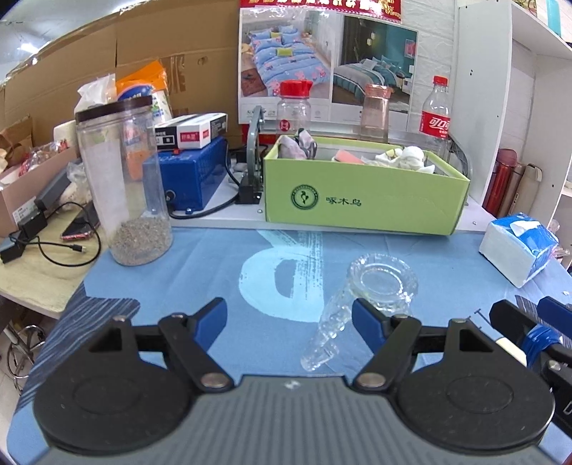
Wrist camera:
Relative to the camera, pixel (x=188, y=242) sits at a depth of 34.1cm.
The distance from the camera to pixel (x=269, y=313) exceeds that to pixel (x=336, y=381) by 19.1cm.
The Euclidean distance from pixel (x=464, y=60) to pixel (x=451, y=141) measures 24.0cm.
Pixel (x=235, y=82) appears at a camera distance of 51.0cm.
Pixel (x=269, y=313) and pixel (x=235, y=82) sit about 50.4cm from each other.
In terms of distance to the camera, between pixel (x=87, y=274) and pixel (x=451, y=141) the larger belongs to pixel (x=451, y=141).
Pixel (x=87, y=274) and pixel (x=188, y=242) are 15.3cm apart.
